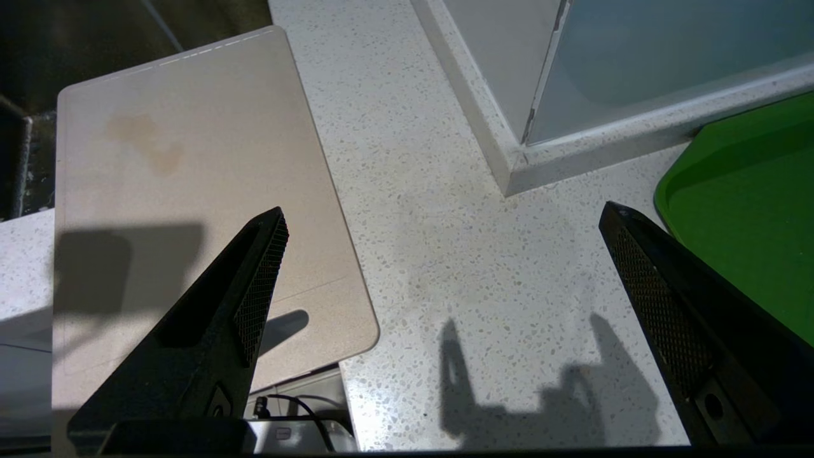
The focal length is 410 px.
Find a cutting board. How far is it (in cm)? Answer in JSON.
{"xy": [191, 191], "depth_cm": 38.0}
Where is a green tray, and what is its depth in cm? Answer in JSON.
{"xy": [744, 210], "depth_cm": 33.7}
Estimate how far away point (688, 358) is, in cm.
8.0
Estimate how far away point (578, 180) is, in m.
0.361
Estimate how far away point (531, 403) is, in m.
0.286
